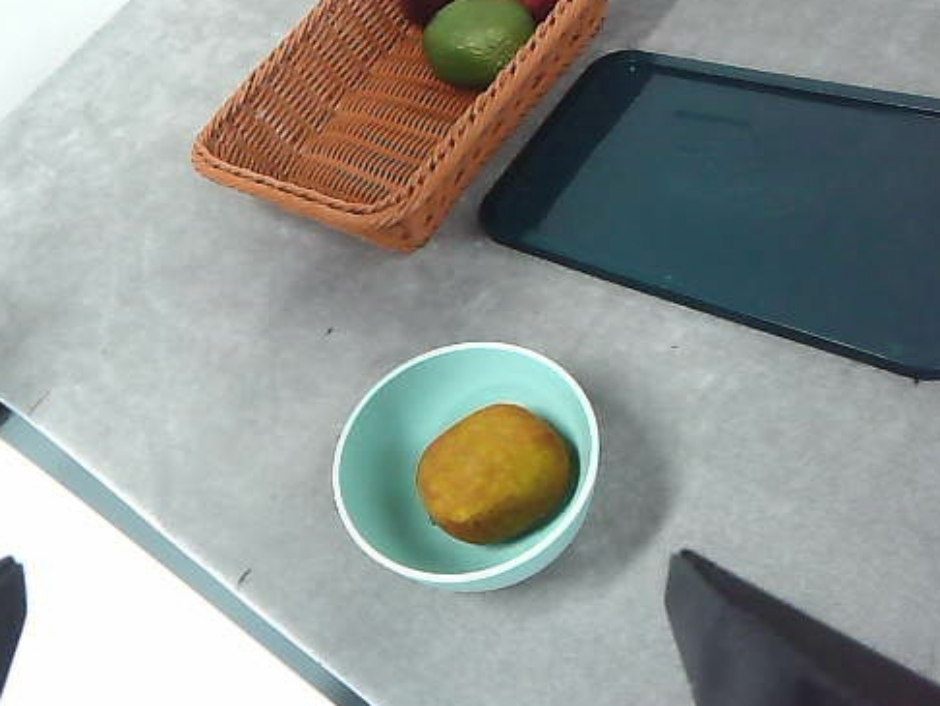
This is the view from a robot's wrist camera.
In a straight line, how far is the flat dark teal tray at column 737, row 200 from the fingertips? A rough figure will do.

42 centimeters

